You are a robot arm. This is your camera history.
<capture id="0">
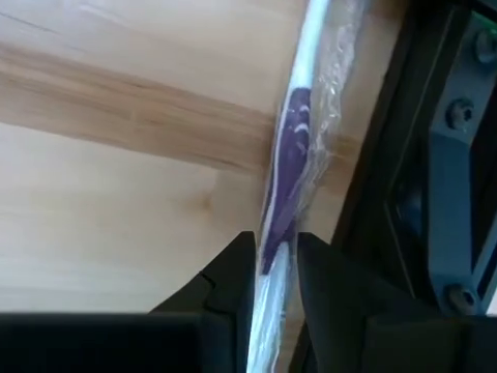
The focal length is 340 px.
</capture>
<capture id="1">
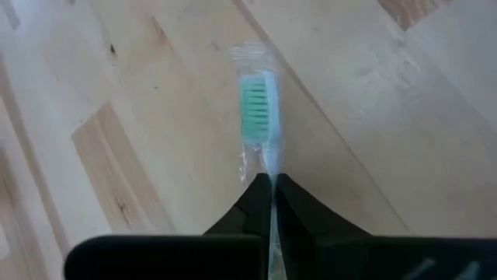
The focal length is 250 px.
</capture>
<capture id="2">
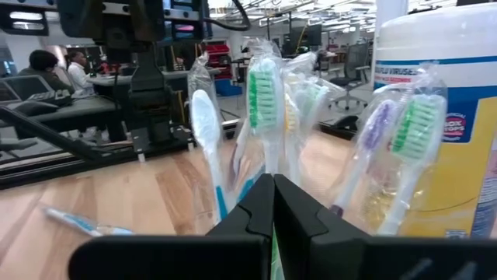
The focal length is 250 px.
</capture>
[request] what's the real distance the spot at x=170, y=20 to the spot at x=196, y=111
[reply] 18.5 cm
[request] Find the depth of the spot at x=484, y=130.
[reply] 17.8 cm
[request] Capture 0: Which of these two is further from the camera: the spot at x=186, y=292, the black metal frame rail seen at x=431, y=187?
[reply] the black metal frame rail seen at x=431, y=187
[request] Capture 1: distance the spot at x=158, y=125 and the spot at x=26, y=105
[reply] 11.4 cm
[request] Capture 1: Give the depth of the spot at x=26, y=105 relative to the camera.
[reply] 17.5 cm
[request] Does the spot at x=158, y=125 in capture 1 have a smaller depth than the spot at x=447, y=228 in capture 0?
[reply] no
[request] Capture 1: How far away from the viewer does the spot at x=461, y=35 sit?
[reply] 9.3 cm
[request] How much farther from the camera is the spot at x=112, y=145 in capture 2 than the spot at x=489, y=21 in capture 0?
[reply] 54.1 cm
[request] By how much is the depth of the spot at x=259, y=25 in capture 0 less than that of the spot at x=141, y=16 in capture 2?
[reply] 14.4 cm
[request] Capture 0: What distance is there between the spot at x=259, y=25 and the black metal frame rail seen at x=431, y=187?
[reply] 6.8 cm
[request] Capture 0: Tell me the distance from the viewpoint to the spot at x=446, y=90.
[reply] 9.8 cm
